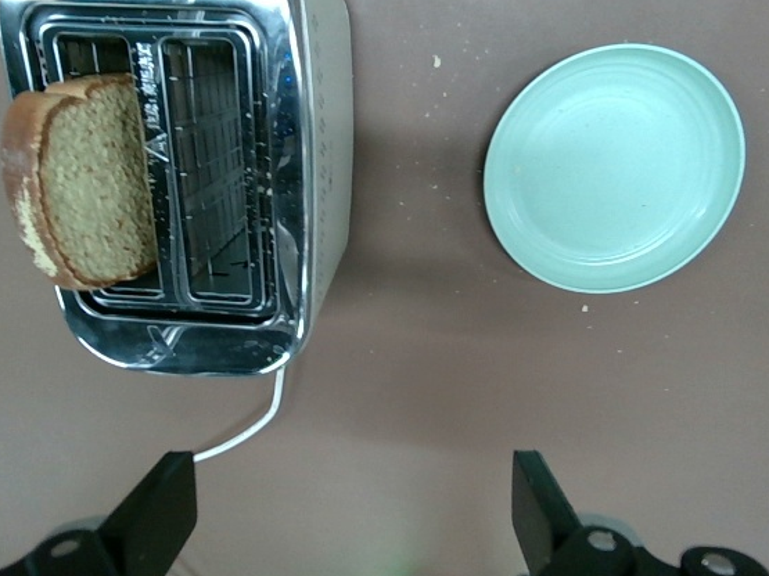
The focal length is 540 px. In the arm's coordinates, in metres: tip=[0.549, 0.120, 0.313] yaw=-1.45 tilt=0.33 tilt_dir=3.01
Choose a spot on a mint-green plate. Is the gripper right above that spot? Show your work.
Mint-green plate: at (614, 169)
Where the gripper would land: (407, 184)
Gap right in the image ≈ 0.171 m
Gap up in the image ≈ 0.014 m
Image right, in the arm's axes = (cos(yaw), sin(yaw)) = (cos(-1.45), sin(-1.45)) = (0.121, -0.993)
Image up, in the arm's axes = (-sin(yaw), cos(yaw)) = (0.993, 0.121)
Move = gap right · image right + gap up · image up = 0.171 · (0.121, -0.993) + 0.014 · (0.993, 0.121) = (0.035, -0.168) m
Target = tip + move = (0.549, 0.120) + (0.035, -0.168) = (0.584, -0.048) m
Length of the move = √(0.035² + (-0.168)²) = 0.172 m
Lined up (within 0.02 m)? 0.172 ≥ 0.02, so no
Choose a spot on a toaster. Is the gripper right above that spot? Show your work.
Toaster: at (226, 28)
Where the gripper would land: (407, 184)
Gap right in the image ≈ -0.074 m
Gap up in the image ≈ 0.125 m
Image right, in the arm's axes = (cos(yaw), sin(yaw)) = (cos(-1.45), sin(-1.45)) = (0.121, -0.993)
Image up, in the arm's axes = (-sin(yaw), cos(yaw)) = (0.993, 0.121)
Move = gap right · image right + gap up · image up = -0.074 · (0.121, -0.993) + 0.125 · (0.993, 0.121) = (0.115, 0.089) m
Target = tip + move = (0.549, 0.120) + (0.115, 0.089) = (0.664, 0.209) m
Length of the move = √(0.115² + 0.089²) = 0.145 m
Lined up (within 0.02 m)? 0.145 ≥ 0.02, so no
